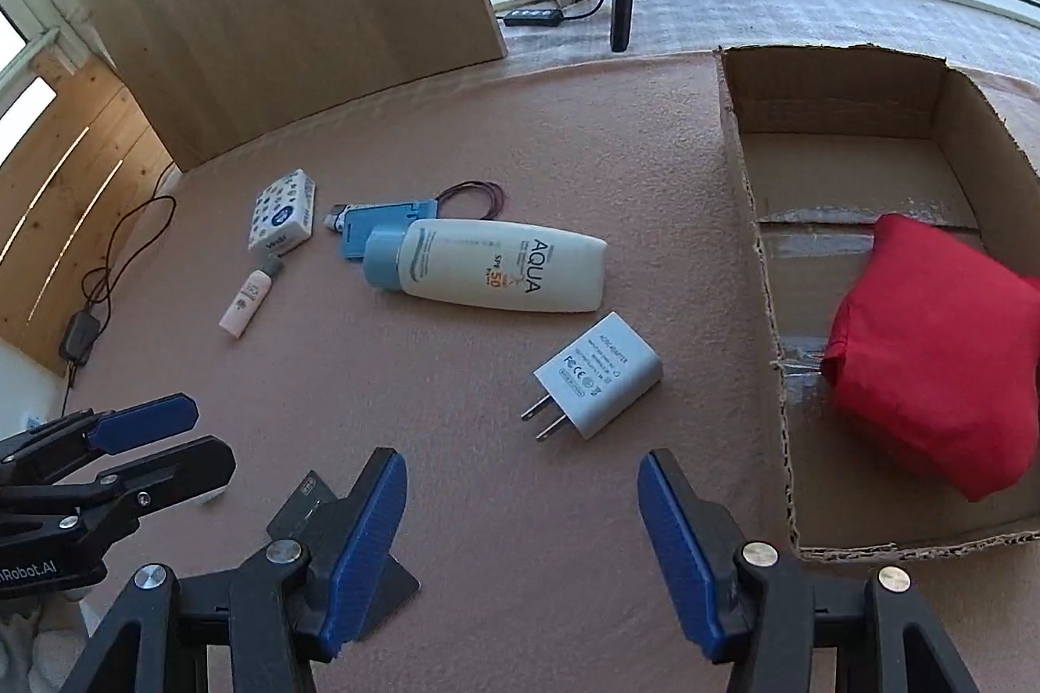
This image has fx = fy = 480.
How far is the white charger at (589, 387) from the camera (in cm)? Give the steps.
Actual span ≈ 3.8 cm
Opposite edges: (560, 352), (615, 419)
Apparent span = √((615 - 560)² + (419 - 352)²) = 87 px
Depth = focal length × actual span / apparent span = 480 × 3.8 / 87 = 21.0 cm
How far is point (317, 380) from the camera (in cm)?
28.4
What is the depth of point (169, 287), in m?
0.427
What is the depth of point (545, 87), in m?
0.360
